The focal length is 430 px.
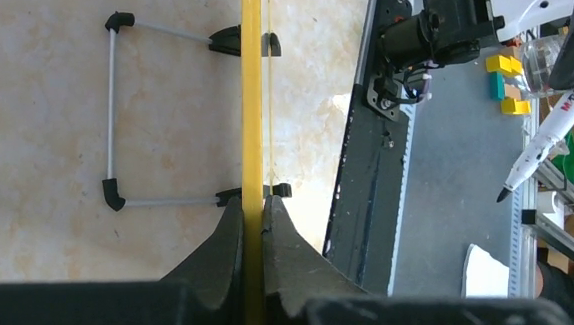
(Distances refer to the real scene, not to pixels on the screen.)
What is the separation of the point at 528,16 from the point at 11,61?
481 millimetres

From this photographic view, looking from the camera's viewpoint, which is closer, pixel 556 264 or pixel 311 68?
pixel 311 68

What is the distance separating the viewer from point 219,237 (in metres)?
0.103

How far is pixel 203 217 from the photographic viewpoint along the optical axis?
38.2 cm

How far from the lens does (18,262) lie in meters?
0.278

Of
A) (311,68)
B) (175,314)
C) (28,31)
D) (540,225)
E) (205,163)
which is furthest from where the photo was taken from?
(540,225)

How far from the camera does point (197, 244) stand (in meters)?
0.375

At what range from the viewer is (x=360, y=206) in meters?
0.532

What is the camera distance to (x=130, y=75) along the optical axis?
1.134 ft

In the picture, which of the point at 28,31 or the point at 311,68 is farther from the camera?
the point at 311,68

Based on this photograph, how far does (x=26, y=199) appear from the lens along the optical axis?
285 millimetres

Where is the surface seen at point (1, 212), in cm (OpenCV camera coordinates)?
(-19.0, 3.3, 27.4)

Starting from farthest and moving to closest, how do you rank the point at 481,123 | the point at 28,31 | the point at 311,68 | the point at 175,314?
the point at 481,123
the point at 311,68
the point at 28,31
the point at 175,314

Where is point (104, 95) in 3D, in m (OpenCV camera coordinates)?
(-0.144, -0.053, 0.329)

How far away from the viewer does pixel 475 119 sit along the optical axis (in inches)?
30.34

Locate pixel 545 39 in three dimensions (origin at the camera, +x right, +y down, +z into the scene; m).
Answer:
(0.511, -0.244, 0.880)

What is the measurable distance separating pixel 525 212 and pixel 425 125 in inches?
13.76

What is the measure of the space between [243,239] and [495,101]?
84.8 cm

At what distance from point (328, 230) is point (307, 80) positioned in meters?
0.172

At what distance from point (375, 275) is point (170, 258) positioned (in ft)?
0.905

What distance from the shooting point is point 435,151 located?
0.666 metres

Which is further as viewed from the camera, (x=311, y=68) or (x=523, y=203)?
(x=523, y=203)

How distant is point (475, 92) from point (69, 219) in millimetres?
706
